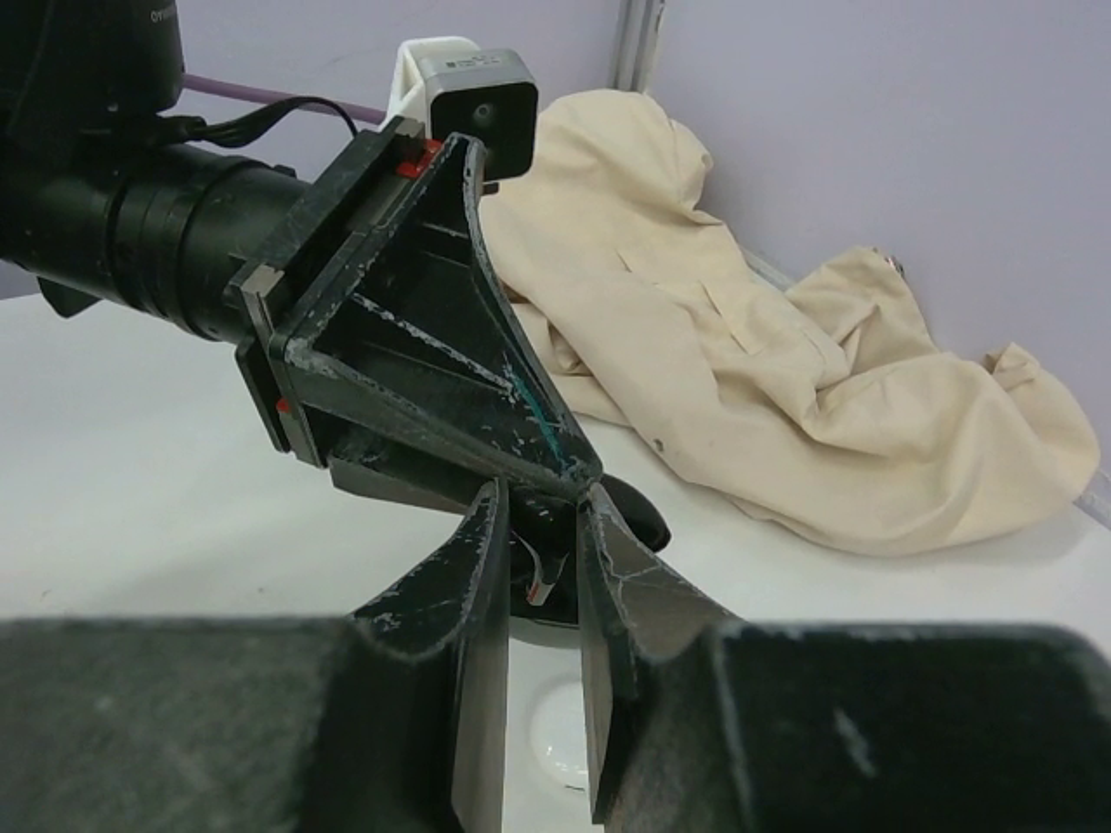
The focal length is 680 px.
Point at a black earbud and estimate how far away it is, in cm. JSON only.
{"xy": [554, 557], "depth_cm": 17.5}
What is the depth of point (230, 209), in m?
0.190
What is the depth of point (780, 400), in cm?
46.8
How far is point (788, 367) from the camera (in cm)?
47.5
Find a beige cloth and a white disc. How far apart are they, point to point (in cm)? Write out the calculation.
Beige cloth: pixel (815, 400), depth ~ 46.1 cm
White disc: pixel (566, 745), depth ~ 30.7 cm
Gap across the image ~ 23.6 cm
Depth gap = 46.1 - 30.7 = 15.4 cm
Straight-line distance = sqrt(gap across the image**2 + depth gap**2) = sqrt(23.6**2 + 15.4**2) = 28.2 cm
